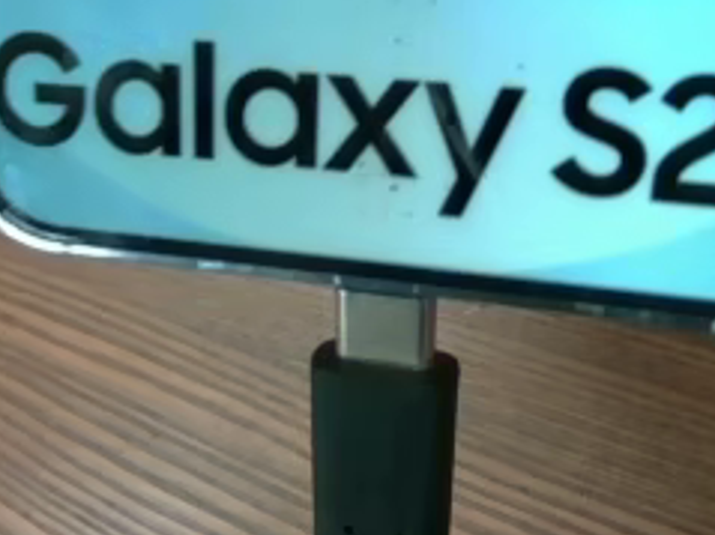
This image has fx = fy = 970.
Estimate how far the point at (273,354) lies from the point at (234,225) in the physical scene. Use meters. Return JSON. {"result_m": 0.229}
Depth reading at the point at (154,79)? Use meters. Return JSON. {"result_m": 0.075}
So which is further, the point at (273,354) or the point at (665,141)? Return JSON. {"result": "point at (273,354)"}
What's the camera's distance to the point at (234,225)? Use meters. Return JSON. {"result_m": 0.076}
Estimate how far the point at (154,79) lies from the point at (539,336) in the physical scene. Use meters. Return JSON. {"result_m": 0.200}
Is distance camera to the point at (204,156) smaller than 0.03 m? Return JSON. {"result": false}
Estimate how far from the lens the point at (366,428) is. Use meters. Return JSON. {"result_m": 0.084}
